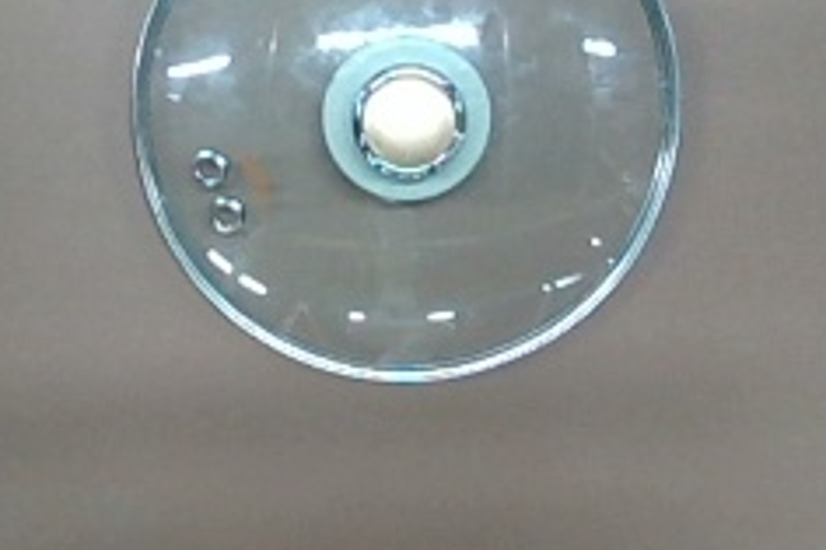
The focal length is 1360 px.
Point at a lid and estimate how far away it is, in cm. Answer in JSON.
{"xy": [414, 85], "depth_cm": 55.4}
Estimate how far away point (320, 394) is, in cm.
60.7
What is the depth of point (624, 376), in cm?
60.7
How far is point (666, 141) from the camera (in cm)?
59.9
